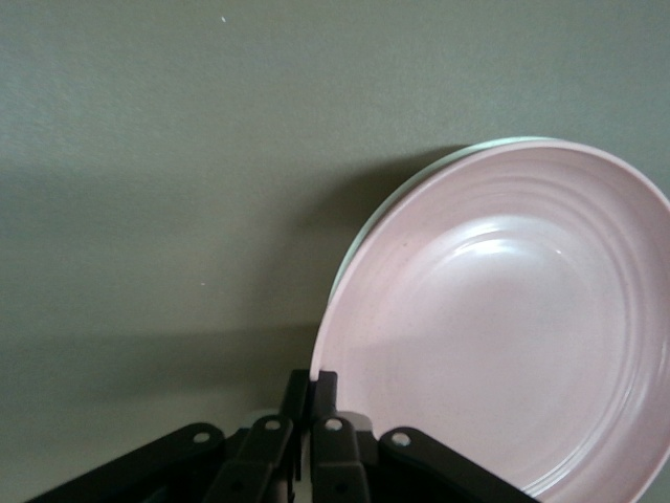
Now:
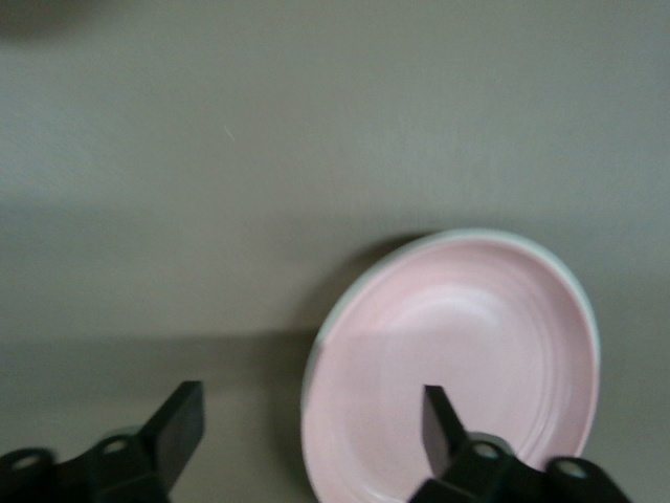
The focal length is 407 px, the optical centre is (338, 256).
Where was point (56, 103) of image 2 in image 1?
out of view
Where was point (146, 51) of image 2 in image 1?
out of view
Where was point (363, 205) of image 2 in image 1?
[390, 109]
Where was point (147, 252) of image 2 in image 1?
[131, 170]
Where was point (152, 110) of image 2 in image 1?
out of view
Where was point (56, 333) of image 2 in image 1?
[33, 269]
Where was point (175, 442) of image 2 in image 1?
on the gripper
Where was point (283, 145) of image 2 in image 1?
[289, 31]
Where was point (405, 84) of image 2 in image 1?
out of view
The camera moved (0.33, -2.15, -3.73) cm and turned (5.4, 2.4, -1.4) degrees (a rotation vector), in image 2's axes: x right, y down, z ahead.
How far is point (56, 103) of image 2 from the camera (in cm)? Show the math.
Same point in image 1: out of view, so can't triangulate
Estimated depth ~ 19.7 cm
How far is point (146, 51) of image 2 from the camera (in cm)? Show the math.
Same point in image 1: out of view, so can't triangulate
Estimated depth ~ 20.2 cm
